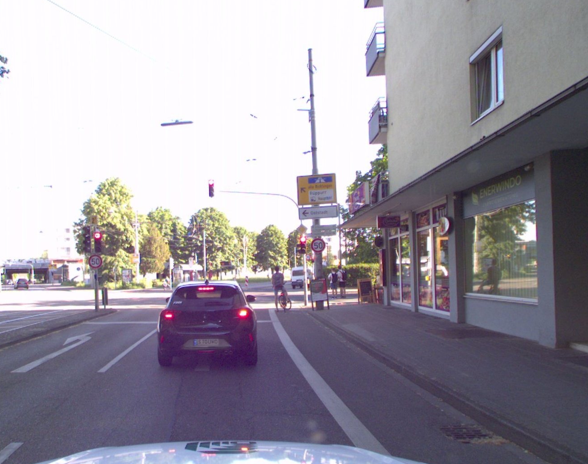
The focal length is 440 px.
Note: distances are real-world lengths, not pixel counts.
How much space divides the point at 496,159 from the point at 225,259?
70.6 metres

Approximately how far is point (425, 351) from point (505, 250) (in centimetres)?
406

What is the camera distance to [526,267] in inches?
394

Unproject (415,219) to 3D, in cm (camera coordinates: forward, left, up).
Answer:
(1464, -360, 32)

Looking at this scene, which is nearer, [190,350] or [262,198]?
[190,350]

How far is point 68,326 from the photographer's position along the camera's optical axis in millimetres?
11836

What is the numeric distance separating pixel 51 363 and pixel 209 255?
229 feet

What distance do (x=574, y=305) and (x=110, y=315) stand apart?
47.4 ft

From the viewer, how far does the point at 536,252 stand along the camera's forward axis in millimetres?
8235

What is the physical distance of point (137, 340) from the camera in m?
9.68

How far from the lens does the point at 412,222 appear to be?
14.6m

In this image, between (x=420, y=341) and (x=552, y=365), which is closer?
(x=552, y=365)

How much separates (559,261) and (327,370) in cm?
415

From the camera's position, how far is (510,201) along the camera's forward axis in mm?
9434

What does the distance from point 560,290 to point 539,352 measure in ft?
3.75

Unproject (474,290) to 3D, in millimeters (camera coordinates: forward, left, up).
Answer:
(11464, -4202, -1461)

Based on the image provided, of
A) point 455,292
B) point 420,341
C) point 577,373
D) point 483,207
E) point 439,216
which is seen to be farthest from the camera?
point 439,216

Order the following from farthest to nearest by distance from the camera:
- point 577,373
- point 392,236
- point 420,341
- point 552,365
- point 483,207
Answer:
1. point 392,236
2. point 483,207
3. point 420,341
4. point 552,365
5. point 577,373

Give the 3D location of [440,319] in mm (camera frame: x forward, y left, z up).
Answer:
(11977, -3631, -2288)

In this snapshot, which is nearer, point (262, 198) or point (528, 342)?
point (528, 342)

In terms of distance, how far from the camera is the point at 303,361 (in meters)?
7.51

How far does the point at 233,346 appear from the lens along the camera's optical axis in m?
6.76

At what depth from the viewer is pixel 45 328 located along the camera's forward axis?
1080 cm
